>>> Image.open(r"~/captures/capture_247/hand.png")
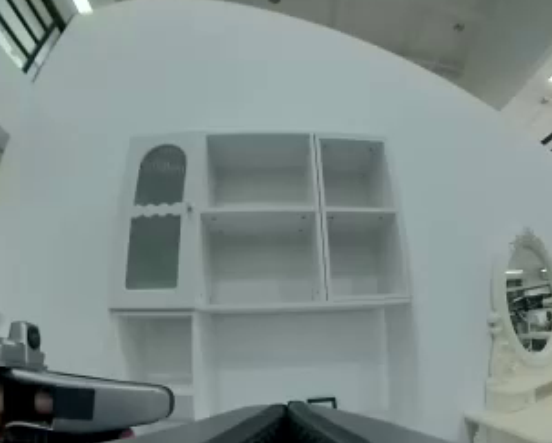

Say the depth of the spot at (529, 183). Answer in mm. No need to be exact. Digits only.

1424

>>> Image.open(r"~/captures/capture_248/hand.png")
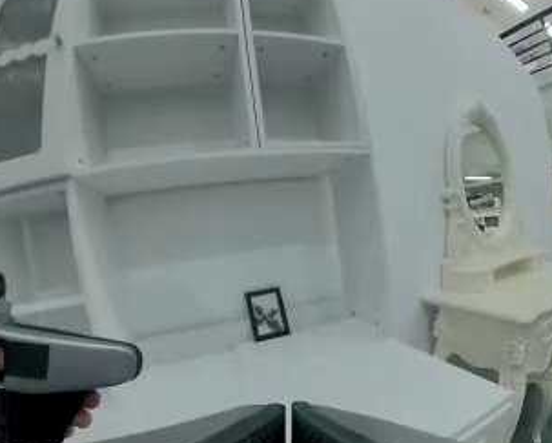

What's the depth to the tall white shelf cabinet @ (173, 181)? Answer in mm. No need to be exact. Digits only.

762

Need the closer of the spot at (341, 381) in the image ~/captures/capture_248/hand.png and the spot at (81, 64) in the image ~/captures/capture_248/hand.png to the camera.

spot at (341, 381) in the image ~/captures/capture_248/hand.png

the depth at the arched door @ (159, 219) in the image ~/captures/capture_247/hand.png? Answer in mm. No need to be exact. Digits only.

940

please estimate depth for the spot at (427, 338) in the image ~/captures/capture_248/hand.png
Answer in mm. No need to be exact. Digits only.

1052

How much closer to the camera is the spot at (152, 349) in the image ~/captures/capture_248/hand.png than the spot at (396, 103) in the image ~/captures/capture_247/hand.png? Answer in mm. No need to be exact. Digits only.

802

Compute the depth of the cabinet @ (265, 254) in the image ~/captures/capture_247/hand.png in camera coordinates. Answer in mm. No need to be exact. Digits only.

1169

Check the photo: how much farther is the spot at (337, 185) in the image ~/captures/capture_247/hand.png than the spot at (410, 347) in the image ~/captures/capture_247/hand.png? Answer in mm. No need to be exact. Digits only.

464

